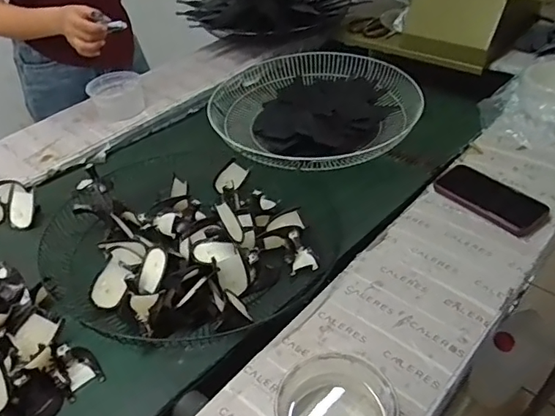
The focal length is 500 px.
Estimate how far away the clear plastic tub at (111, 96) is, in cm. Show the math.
Opposite edges: (87, 95), (144, 95)
True size across the view ≈ 12.8 cm
Size in the image = 144 - 87 = 57 px
Distance from the camera = focal length · true size / size in the image = 500 · 12.8 / 57 = 112.3 cm
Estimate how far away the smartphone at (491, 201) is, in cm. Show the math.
Opposite edges: (441, 176), (542, 226)
True size across the view ≈ 17.6 cm
Size in the image = √((542 - 441)² + (226 - 176)²) = 113 px
Distance from the camera = focal length · true size / size in the image = 500 · 17.6 / 113 = 77.9 cm
